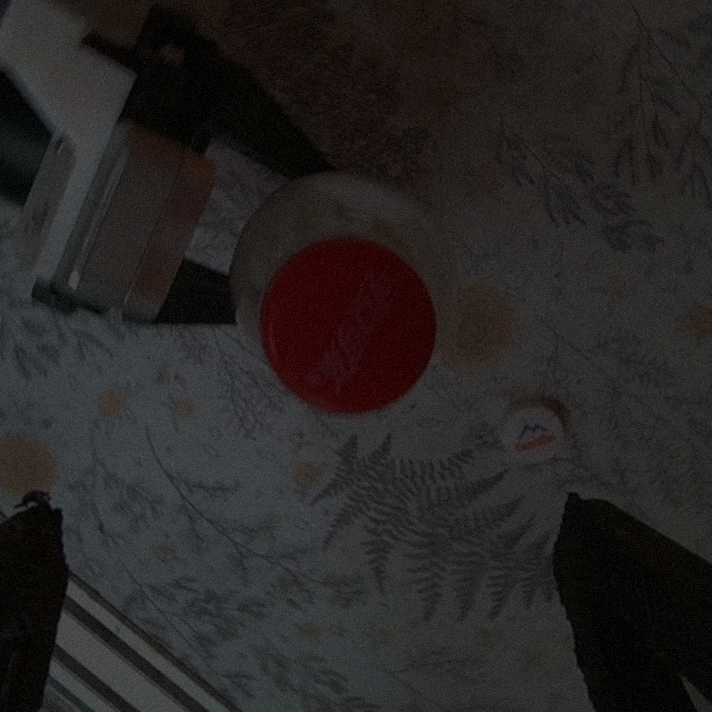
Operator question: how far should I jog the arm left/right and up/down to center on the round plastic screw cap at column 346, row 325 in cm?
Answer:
right by 0.6, up by 1.7
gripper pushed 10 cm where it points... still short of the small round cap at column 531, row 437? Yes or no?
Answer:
Yes.
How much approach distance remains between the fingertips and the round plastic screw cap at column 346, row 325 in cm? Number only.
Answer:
3.3
